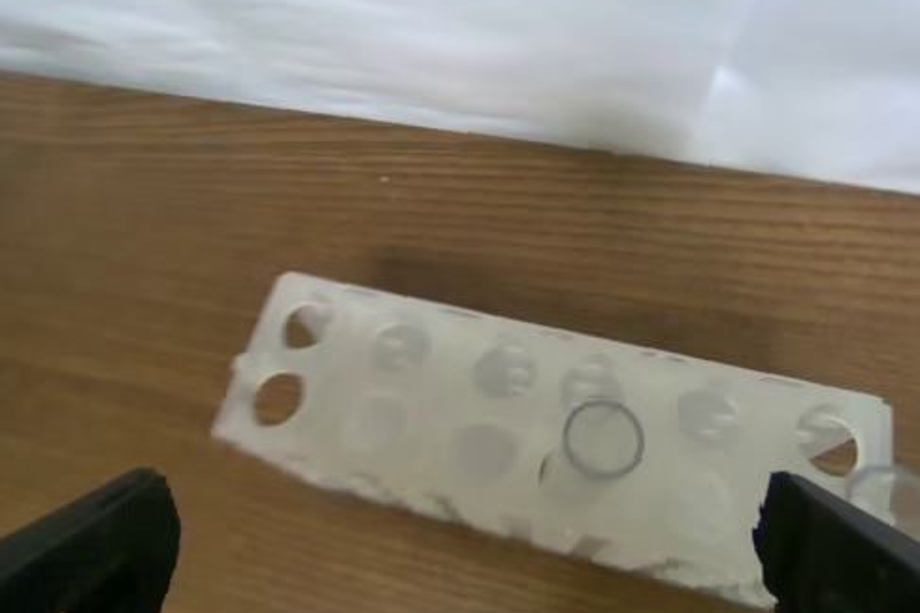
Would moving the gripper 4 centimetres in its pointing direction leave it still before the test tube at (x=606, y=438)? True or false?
True
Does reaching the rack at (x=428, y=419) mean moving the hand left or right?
Left
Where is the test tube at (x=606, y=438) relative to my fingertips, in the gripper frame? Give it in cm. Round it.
Right by 4 centimetres, down by 3 centimetres, forward by 6 centimetres
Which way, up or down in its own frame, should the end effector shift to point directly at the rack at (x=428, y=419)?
Down
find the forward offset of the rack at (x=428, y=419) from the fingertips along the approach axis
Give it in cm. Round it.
Approximately 7 centimetres
